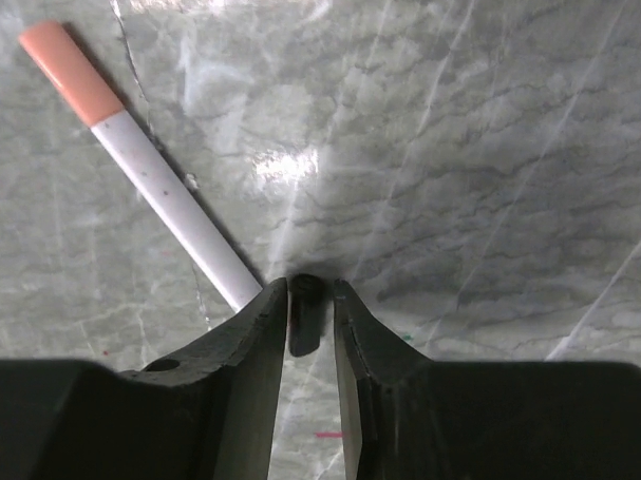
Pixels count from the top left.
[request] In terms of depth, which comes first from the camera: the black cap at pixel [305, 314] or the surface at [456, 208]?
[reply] the surface at [456, 208]
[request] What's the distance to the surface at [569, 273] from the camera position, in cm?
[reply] 12.9 cm
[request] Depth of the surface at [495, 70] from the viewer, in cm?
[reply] 10.6 cm
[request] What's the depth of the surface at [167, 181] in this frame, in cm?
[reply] 13.6 cm
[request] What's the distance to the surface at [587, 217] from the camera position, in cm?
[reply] 11.9 cm
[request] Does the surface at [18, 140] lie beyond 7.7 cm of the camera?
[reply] yep
